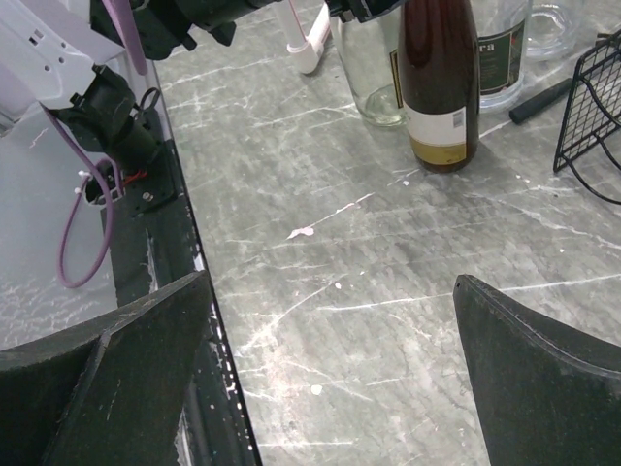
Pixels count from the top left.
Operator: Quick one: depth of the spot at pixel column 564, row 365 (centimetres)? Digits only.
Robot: 7.0
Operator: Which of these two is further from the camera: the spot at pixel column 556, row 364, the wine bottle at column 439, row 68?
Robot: wine bottle at column 439, row 68
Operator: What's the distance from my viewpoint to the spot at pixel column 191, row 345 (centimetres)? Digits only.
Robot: 13.7
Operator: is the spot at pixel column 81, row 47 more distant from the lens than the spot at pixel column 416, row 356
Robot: yes
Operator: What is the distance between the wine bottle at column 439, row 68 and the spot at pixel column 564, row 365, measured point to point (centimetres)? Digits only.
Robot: 33.2
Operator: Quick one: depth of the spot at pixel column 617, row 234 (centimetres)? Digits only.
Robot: 37.6
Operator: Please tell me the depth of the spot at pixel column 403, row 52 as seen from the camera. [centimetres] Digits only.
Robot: 35.6
